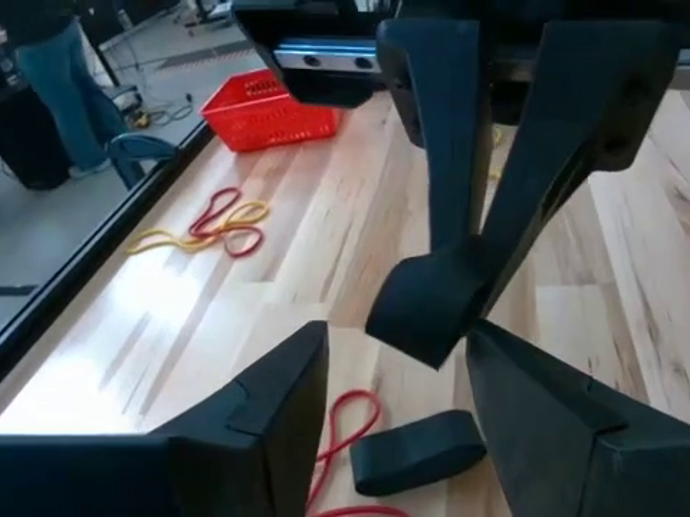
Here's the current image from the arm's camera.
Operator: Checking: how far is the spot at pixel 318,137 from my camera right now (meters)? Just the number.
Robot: 0.503
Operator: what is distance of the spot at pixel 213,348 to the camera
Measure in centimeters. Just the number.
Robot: 30.5
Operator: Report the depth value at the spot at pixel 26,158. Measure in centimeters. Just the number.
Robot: 302.6
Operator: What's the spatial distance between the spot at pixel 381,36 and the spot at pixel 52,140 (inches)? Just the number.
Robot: 142.0
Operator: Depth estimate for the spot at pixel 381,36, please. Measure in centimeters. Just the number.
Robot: 12.4
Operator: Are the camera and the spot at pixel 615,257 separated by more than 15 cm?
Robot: Yep
